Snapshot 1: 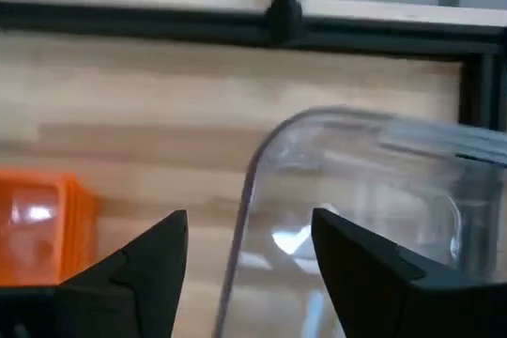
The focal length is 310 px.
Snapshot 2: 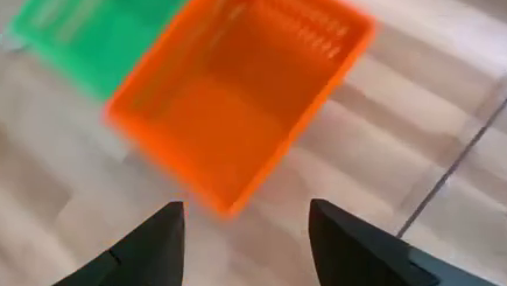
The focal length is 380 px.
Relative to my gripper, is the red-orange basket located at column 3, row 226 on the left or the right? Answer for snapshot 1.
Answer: left
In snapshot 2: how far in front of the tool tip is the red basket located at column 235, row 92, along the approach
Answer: 20.9cm along the approach axis.
